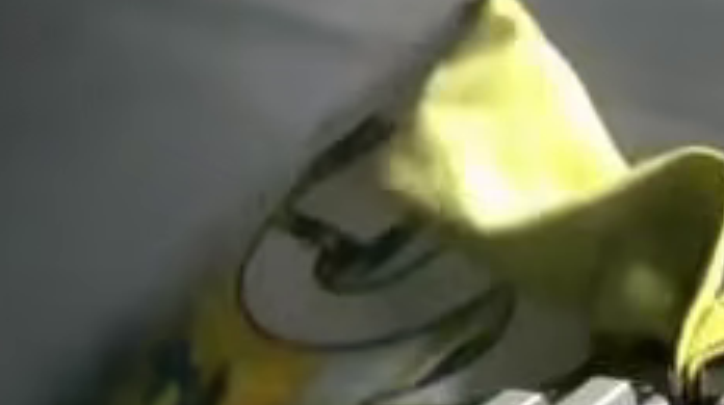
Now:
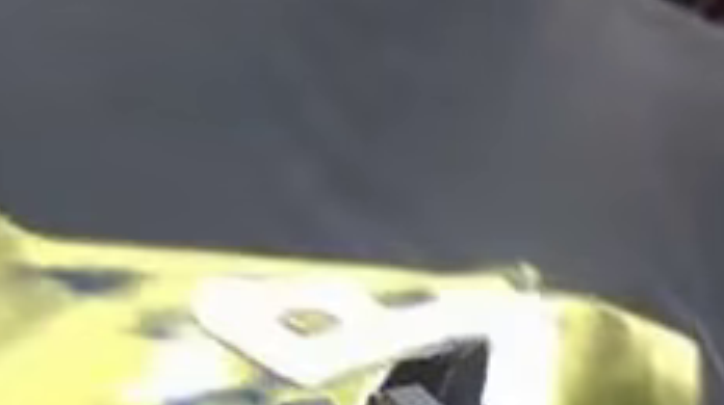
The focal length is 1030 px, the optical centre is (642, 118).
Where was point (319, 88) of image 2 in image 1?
[642, 117]
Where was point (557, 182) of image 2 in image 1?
out of view
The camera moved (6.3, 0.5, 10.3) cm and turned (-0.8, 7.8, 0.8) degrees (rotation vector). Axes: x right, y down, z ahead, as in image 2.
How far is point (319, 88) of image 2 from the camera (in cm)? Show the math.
In image 1: (642, 117)
Lens distortion: small
Without the rotation = (642, 117) rotated by (0.8, -7.8, -0.8) degrees = (501, 104)
Shift in x = 501 - 319 = 182 px
Pixels from centre = 501 - 642 = -141 px
Depth = (focal length * move right - pixels from centre * move ahead) / shift = (1030 * 6.3 - (-141) * 10.3) / 182 = (6489 - (-1452.3)) / 182 = 7941.3 / 182 = 43.6 cm
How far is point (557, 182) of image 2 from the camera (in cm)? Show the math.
In image 1: out of view, so can't triangulate
Estimated depth ≈ 49.8 cm
